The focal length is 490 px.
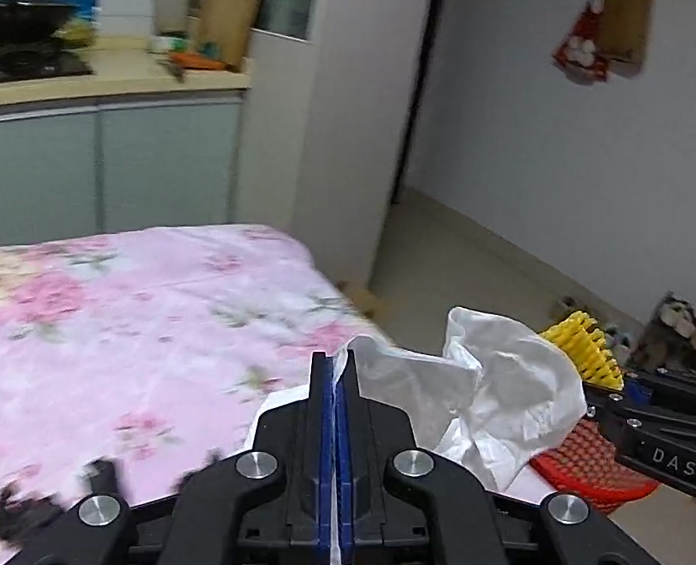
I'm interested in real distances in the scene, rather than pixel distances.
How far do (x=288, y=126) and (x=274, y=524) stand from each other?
1110 millimetres

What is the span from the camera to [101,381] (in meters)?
0.375

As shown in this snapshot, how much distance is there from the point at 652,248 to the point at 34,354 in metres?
2.109

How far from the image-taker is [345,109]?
3.581 ft

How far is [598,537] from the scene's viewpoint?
61 mm

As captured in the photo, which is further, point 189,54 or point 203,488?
point 189,54

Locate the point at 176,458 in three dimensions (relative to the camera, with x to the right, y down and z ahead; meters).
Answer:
(-0.125, 0.132, 0.334)

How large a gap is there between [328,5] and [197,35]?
546 mm

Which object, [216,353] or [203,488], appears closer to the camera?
[203,488]

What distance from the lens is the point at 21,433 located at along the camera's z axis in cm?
30.6

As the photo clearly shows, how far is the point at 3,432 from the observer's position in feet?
0.982

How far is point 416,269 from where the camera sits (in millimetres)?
2123

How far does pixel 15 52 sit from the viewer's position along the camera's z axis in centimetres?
97.4

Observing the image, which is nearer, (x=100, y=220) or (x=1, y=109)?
(x=1, y=109)

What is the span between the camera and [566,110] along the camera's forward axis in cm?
193.7

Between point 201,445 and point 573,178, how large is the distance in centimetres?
207.3

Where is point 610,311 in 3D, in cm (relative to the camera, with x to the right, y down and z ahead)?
(116.8, 14.4, 198.2)
